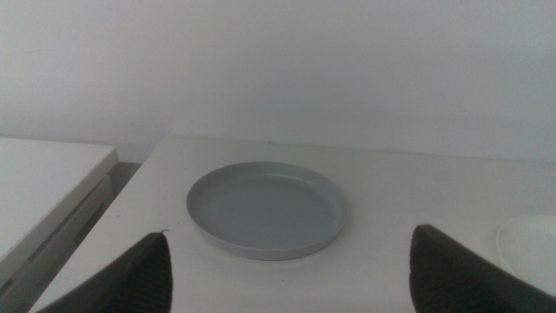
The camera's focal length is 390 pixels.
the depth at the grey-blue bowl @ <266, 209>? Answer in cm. about 46.1 centimetres
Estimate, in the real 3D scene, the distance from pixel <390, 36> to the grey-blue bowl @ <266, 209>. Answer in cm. about 30.5 centimetres
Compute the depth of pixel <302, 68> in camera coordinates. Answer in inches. about 23.0 inches
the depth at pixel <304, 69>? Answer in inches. about 23.0 inches
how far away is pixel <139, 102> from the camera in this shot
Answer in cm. about 62.1 centimetres
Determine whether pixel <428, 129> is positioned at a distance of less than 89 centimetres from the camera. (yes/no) yes
